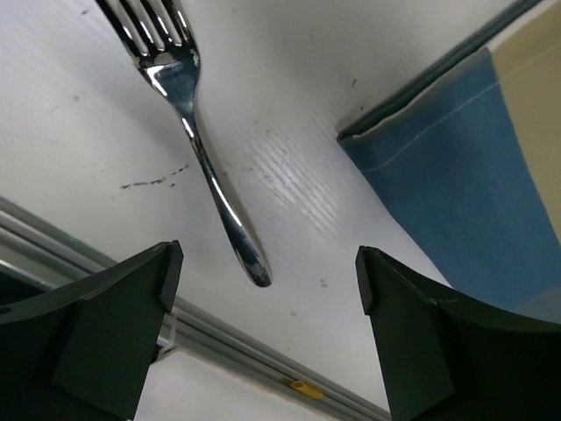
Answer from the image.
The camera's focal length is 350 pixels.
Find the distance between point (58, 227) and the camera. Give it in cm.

About 19 centimeters from the camera.

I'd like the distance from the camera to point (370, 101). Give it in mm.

Around 146 millimeters.

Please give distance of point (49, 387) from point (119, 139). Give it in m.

About 0.11 meters, straight-line.

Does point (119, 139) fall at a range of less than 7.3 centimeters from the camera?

no

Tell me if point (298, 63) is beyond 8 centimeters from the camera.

yes

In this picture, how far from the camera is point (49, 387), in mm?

I'd estimate 73 millimeters.

